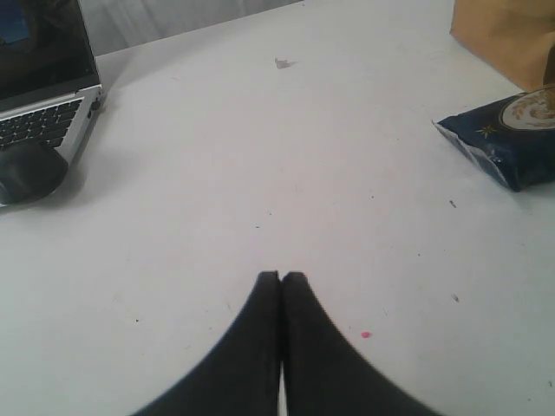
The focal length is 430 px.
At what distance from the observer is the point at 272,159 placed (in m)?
0.400

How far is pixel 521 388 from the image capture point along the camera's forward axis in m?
0.208

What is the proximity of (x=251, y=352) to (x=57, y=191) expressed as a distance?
1.424 ft

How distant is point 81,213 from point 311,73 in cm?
29.9

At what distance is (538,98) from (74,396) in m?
0.380

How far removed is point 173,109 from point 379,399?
0.506m

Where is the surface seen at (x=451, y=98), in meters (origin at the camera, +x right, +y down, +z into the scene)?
(0.165, -0.085, 0.404)

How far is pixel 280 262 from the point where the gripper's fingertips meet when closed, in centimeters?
18.5

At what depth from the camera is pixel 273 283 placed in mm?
107

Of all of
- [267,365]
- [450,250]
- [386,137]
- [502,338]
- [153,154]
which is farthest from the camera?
[153,154]

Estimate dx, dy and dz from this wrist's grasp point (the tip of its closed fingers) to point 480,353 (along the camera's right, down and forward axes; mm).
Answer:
(105, 54, 106)

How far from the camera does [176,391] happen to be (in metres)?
0.066

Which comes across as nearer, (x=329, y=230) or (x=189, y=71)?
(x=329, y=230)

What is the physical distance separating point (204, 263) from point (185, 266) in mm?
15

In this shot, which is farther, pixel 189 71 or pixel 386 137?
pixel 189 71

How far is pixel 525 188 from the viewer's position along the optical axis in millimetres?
302

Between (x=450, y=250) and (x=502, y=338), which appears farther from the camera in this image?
(x=450, y=250)

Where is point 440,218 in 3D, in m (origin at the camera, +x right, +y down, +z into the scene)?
(0.114, 0.021, 0.299)

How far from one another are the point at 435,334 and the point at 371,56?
358mm

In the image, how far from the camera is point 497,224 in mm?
285

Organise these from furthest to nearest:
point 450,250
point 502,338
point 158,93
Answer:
point 158,93 > point 450,250 > point 502,338

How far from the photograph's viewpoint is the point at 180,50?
0.684 metres

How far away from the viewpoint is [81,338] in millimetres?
296

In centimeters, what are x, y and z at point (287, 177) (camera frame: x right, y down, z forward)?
(1.0, -1.0, 37.4)

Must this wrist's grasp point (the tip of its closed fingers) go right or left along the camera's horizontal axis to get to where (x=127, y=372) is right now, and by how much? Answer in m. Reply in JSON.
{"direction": "left", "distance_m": 0.094}

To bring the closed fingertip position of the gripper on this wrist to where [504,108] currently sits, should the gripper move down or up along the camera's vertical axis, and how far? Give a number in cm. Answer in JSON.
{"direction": "up", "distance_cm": 9.2}

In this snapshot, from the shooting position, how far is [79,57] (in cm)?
59.7
